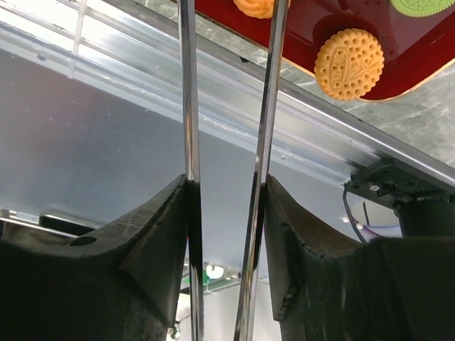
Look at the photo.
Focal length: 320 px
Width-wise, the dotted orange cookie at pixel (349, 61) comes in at 4.7 cm.
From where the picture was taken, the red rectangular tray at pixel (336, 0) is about 20.1 cm away.
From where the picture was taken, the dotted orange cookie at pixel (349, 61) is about 21.5 cm away.
